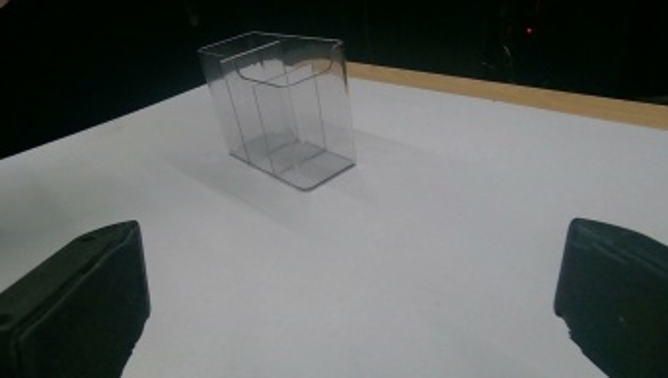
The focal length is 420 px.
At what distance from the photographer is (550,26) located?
174.8 cm

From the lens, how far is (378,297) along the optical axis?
233mm

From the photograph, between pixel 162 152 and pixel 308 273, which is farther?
pixel 162 152

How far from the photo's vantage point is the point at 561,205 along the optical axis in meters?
0.282

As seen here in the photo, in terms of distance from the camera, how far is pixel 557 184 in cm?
30.3

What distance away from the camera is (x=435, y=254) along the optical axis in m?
0.258

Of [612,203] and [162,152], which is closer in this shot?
[612,203]

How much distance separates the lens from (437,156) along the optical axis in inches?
14.11

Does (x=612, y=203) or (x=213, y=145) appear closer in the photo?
(x=612, y=203)

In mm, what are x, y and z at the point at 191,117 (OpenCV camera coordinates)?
(-177, -88, 521)

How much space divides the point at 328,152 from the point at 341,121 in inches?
1.04

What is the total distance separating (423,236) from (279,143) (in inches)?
5.18

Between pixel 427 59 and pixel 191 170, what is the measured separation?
1337 mm

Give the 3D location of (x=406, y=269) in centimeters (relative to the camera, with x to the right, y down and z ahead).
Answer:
(4.2, 4.8, 25.0)

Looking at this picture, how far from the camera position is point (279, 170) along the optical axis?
1.147ft

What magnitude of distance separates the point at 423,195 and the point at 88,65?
74.6cm

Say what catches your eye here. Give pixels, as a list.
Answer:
- clear box (285, 110)

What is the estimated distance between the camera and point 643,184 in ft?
0.951
